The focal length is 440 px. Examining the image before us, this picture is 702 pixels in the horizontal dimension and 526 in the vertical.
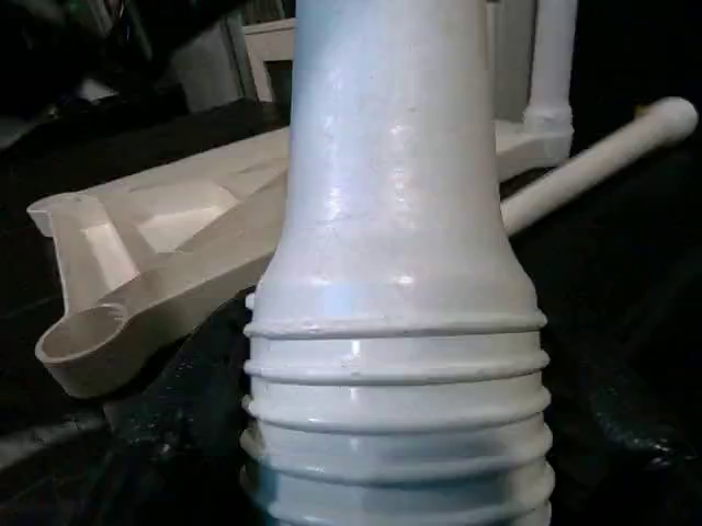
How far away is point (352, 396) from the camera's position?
6.1 centimetres

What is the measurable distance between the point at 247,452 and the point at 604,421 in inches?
2.17

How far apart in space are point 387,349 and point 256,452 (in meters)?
0.03

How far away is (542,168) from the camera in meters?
0.49

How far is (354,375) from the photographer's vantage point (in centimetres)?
6.0

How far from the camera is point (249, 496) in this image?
6.7 cm

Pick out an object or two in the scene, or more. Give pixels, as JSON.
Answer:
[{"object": "empty round corner socket", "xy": [82, 345]}]

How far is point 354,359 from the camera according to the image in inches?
2.42

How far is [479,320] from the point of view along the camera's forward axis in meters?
0.06

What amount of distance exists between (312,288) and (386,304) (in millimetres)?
12

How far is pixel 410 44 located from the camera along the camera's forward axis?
0.242 feet

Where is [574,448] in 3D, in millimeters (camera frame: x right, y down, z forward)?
(35, 29, 68)

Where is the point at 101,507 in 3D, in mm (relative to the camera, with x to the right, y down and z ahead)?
(-32, 30, 54)

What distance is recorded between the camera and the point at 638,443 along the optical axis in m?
0.06

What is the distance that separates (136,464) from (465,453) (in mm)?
44
